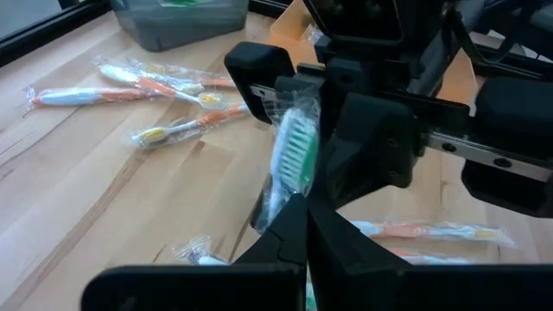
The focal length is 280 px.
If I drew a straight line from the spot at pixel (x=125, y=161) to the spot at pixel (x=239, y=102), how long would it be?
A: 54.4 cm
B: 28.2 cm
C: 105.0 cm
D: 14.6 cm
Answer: D: 14.6 cm
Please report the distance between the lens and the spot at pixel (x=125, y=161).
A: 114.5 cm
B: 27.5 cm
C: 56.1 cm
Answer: B: 27.5 cm
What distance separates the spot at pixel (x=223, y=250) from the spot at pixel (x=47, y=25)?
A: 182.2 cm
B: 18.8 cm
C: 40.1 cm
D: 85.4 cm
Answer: C: 40.1 cm
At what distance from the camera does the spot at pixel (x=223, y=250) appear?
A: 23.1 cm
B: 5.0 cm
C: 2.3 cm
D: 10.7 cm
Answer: A: 23.1 cm
